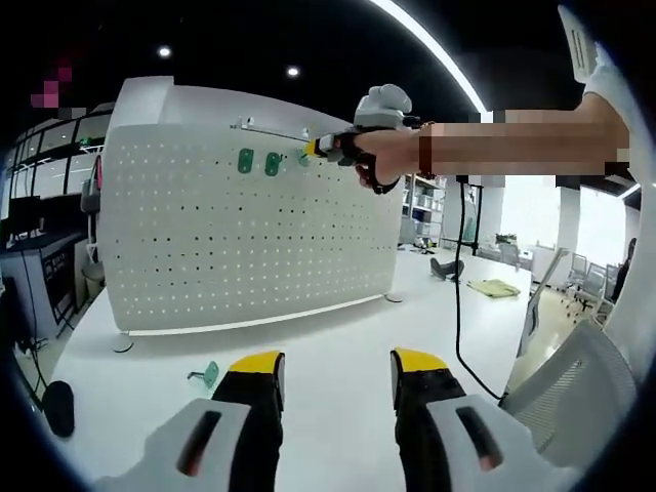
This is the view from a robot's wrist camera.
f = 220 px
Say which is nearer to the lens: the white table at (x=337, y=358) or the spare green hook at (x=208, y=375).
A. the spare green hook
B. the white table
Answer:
A. the spare green hook
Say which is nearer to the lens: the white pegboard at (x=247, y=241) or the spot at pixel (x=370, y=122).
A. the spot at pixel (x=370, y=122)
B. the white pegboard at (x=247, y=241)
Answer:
A. the spot at pixel (x=370, y=122)
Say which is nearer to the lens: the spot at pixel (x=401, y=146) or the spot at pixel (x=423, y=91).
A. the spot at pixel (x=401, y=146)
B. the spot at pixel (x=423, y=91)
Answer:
A. the spot at pixel (x=401, y=146)
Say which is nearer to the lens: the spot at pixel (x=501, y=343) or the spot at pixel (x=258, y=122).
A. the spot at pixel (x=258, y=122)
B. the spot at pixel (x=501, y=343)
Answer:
B. the spot at pixel (x=501, y=343)
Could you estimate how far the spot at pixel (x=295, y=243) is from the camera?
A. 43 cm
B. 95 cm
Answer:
A. 43 cm
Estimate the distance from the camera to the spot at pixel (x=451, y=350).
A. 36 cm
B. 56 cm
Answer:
A. 36 cm
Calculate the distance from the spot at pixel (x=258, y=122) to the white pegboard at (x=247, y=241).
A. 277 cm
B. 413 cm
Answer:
A. 277 cm
